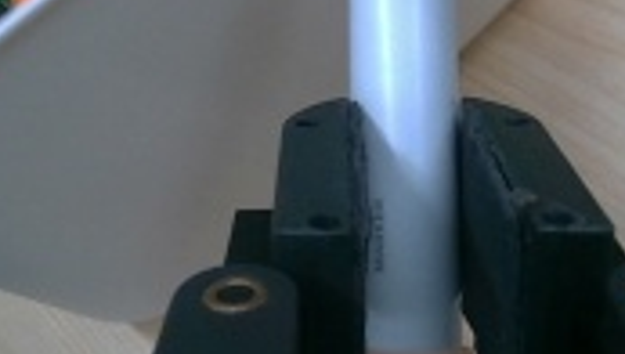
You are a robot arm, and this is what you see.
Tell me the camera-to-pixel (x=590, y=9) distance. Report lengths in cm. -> 25.6
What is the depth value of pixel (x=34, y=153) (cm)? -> 14.6
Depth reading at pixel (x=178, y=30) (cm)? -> 14.6
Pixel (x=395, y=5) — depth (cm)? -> 9.5
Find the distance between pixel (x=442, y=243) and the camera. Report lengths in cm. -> 9.4
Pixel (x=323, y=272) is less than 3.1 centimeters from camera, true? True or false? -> false
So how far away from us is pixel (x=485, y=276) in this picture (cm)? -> 8.4
